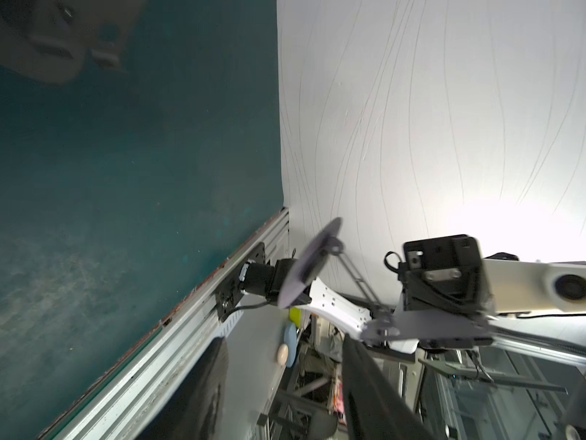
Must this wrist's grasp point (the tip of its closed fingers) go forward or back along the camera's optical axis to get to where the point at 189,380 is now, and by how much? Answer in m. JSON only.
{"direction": "back", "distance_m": 0.024}

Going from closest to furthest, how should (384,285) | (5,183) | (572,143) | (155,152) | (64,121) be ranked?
(5,183) < (64,121) < (155,152) < (572,143) < (384,285)

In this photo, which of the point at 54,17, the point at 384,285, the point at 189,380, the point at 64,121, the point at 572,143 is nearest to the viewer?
the point at 189,380

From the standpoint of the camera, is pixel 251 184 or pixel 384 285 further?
pixel 384 285

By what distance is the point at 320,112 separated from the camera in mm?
669

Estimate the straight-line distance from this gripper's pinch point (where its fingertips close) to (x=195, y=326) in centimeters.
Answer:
36.3

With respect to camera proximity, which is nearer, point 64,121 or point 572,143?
point 64,121

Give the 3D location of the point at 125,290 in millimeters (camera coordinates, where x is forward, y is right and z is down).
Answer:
(276, -189, 74)

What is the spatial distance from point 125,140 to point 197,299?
0.250 meters

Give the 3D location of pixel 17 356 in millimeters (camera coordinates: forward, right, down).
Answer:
(192, -218, 101)

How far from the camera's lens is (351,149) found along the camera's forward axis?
678 mm

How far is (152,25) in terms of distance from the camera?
0.268 m

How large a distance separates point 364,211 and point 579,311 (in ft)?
1.718

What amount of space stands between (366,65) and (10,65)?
2.067 feet

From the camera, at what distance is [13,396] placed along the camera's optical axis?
0.634 ft

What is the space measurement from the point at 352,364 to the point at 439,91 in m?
0.672

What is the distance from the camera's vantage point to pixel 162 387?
346 millimetres

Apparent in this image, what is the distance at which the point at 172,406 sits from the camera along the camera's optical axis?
64 millimetres

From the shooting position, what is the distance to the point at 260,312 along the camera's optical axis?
658mm

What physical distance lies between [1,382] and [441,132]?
0.781 meters

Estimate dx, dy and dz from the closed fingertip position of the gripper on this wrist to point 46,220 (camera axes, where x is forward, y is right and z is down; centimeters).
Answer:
(10.3, -20.3, -4.7)

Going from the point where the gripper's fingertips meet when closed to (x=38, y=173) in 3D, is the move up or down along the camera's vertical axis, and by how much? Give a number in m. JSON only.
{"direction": "up", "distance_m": 0.083}

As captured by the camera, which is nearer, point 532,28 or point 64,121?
point 64,121

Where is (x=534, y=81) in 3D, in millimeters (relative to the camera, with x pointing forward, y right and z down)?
(521, 510, -273)

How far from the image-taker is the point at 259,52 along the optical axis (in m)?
0.510

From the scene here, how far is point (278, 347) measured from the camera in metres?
0.835

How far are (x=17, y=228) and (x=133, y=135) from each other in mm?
127
